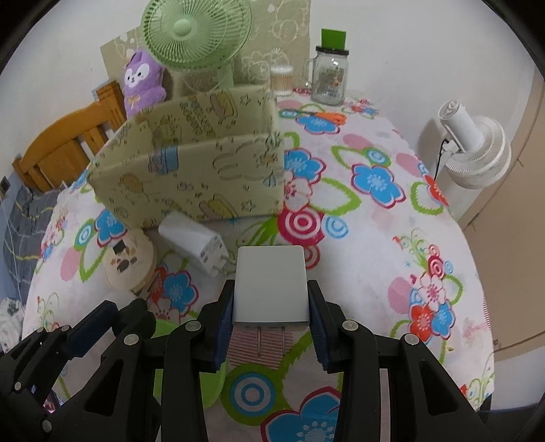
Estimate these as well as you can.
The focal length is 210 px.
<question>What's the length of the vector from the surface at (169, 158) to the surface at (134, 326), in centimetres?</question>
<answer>Estimated: 12.5 cm.</answer>
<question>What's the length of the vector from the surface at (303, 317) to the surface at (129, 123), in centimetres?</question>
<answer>Estimated: 30.3 cm.</answer>
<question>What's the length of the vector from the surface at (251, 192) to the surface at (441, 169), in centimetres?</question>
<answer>Estimated: 68.4 cm.</answer>
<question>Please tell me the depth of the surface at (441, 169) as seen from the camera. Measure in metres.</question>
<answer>Its depth is about 0.501 m.</answer>
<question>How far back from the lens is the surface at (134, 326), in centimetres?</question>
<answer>It's 9.8 cm away.</answer>
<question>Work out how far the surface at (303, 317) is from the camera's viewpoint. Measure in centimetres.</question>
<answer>That's 9.5 cm.</answer>
